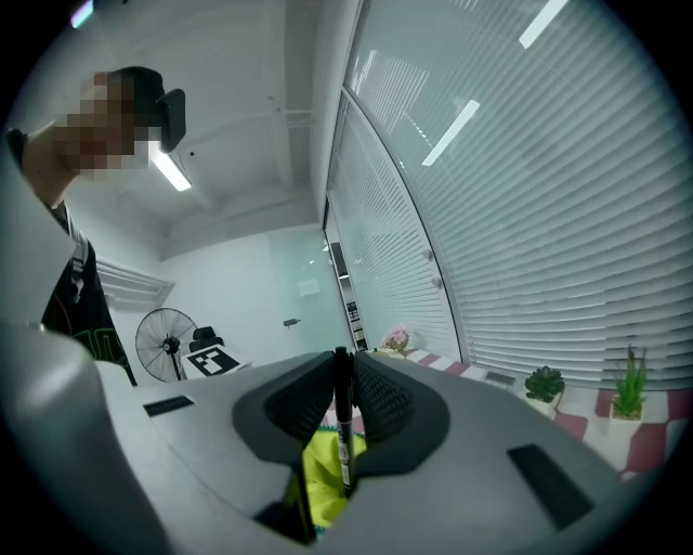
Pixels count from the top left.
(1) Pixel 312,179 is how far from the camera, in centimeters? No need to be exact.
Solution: 253 centimeters
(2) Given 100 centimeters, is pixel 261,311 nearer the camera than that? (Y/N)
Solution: N
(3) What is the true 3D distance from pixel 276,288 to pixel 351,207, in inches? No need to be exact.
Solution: 65 inches
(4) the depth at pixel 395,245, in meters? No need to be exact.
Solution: 0.73 meters
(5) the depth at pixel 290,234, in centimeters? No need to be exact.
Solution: 252 centimeters
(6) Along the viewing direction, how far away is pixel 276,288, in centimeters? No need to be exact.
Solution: 224 centimeters
